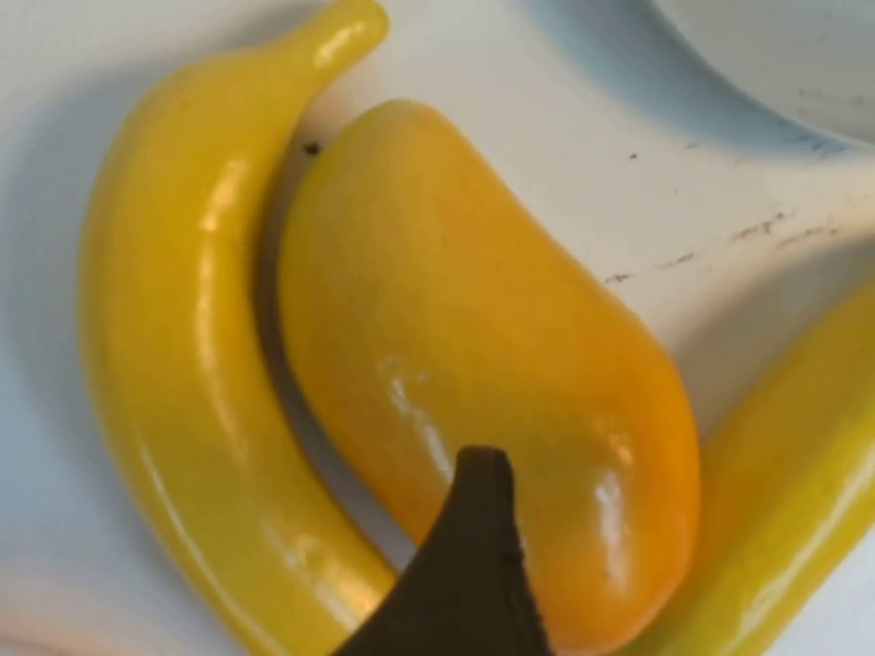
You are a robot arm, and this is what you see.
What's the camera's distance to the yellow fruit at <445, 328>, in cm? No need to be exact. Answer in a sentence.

The camera is separated from the yellow fruit at <445, 328> by 15 centimeters.

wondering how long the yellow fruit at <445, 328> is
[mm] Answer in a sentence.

The length of the yellow fruit at <445, 328> is about 108 millimeters.

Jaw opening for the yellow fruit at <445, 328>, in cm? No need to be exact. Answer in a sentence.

The physical width of the yellow fruit at <445, 328> comes out to 6 centimeters.

